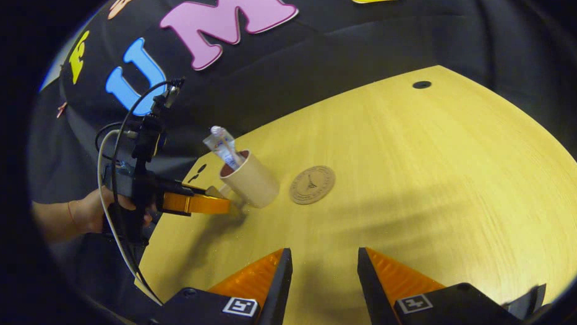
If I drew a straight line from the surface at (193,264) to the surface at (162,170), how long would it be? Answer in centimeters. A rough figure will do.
69 cm
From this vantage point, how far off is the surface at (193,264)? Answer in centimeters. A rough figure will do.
I'd estimate 35 cm.
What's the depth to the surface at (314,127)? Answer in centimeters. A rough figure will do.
51 cm.
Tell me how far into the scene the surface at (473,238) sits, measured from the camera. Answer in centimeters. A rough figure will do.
The camera is 12 cm from the surface at (473,238).
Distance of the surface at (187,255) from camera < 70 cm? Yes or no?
Yes.
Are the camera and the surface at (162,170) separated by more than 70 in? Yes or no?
No.
